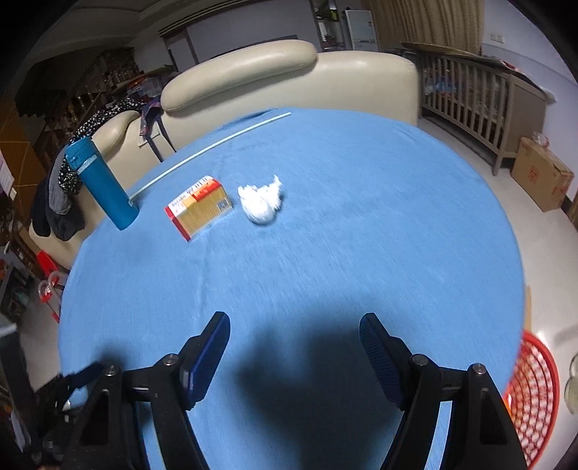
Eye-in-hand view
what is distance of the surface at (248, 406) to the camera
(A) 8.2 inches (B) 5.7 inches
Answer:
B
Say how much deeper the surface at (205, 75) sits than the surface at (399, 138).
(A) 4.2 inches (B) 2.5 inches
Answer:
A
What's the depth of the surface at (144, 206) in this frame?
(A) 8.3 inches (B) 31.5 inches (C) 61.1 inches (D) 16.2 inches
Answer:
D
What depth would a depth sensor at the camera report for the surface at (207, 203)?
(A) 19.7 inches (B) 5.9 inches (C) 10.8 inches
Answer:
C
Could you estimate how far the surface at (157, 295) is from the camera?
(A) 9.4 inches (B) 1.9 inches (C) 3.3 inches (D) 5.5 inches
Answer:
A
